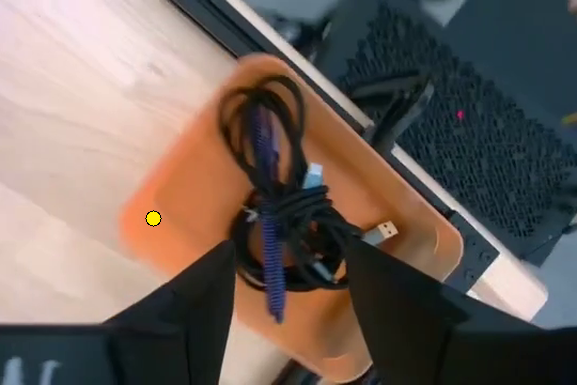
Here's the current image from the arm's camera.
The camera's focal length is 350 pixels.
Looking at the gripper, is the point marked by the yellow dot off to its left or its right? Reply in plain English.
The point marked by the yellow dot lies to the gripper's left.

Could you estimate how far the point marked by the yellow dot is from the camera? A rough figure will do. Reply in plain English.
The scene depth at the point marked by the yellow dot is 24 cm.

